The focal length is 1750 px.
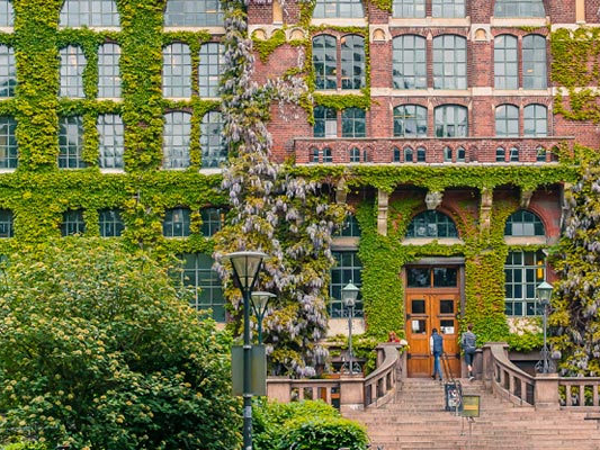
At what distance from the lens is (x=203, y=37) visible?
4544 centimetres

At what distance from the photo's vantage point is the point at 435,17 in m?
44.6

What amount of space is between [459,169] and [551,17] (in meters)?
4.80

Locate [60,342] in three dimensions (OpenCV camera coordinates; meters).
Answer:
(-3.87, 1.91, 28.76)

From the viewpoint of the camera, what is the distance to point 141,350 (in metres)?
30.1

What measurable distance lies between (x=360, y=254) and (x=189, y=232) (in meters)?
4.51

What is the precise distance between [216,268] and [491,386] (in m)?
7.64

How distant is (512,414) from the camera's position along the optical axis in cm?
3682

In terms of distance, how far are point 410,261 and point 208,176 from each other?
5.56m

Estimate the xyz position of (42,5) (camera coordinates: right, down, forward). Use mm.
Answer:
(-6591, -5647, 45578)

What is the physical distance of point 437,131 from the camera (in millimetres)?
44457

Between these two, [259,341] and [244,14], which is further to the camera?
[244,14]

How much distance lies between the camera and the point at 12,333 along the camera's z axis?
29.0 metres

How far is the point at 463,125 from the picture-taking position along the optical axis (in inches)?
1747

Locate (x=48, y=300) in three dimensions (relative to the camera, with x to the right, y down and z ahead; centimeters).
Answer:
(-419, 127, 2977)

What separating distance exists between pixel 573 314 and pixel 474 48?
7217 mm

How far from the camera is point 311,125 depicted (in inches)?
1737

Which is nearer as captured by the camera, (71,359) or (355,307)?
(71,359)

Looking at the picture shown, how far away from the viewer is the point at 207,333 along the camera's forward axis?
30.5m

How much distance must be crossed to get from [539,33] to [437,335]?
8523 mm

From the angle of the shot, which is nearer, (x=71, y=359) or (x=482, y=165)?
(x=71, y=359)
